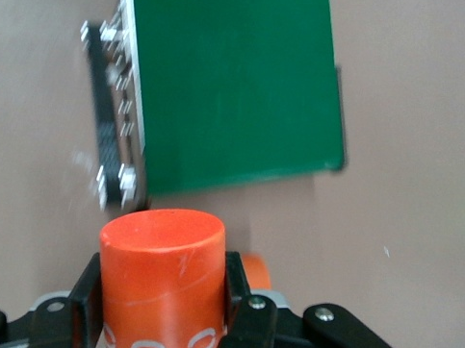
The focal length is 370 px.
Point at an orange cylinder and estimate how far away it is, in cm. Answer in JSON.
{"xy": [163, 261], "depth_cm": 12.2}
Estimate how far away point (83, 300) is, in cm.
12.2
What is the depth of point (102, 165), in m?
0.228
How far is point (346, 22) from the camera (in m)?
0.367
